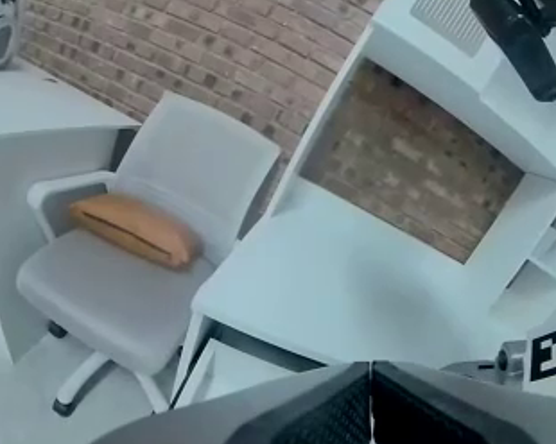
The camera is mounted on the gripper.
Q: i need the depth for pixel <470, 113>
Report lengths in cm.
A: 57.7 centimeters.
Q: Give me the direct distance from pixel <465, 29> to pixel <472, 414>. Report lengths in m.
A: It comes to 0.695 meters.
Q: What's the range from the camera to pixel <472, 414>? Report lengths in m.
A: Estimated at 0.047 meters.
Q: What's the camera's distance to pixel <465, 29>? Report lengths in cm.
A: It's roughly 42.3 centimeters from the lens.
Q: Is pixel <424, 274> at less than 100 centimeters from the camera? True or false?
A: true
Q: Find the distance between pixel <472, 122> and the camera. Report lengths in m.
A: 0.627 meters, roughly.
